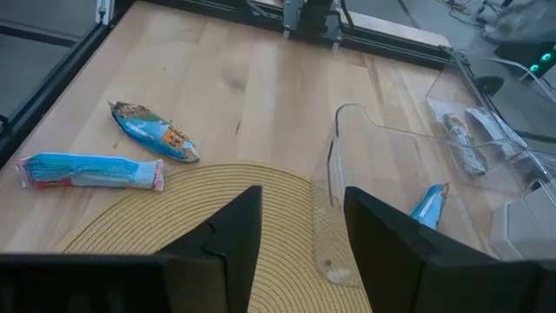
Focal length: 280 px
Prompt: How far in the gripper's pointing direction does the snack wrapper at column 143, row 125 lie beyond the fingertips? (in inches)
Response: about 9.0 inches

Prompt: How far is the snack wrapper at column 143, row 125 laterally from where the fingertips are? (in inches)
Response: left by 6.7 inches

